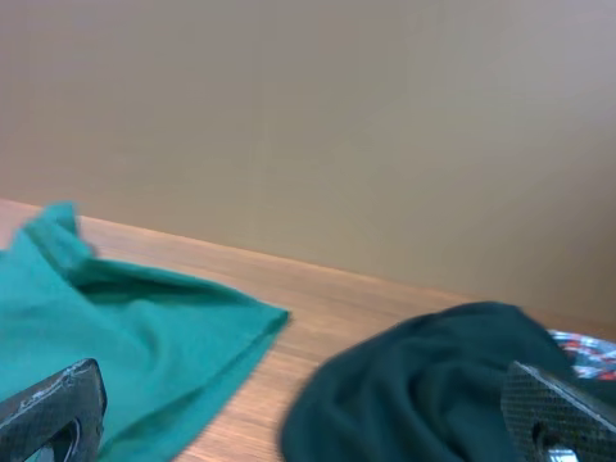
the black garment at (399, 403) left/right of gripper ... Right.
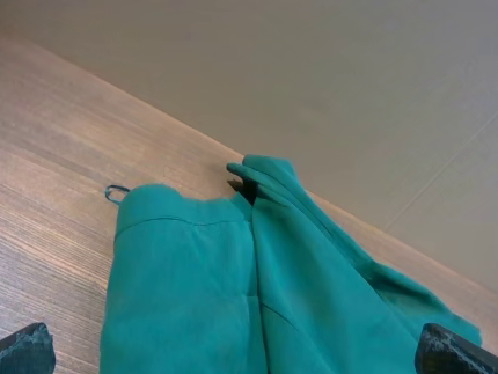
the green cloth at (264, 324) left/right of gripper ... Right.
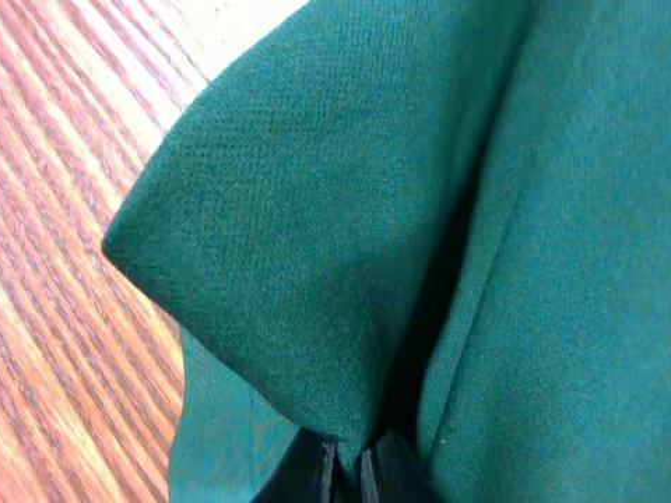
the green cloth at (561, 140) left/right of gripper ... Right.
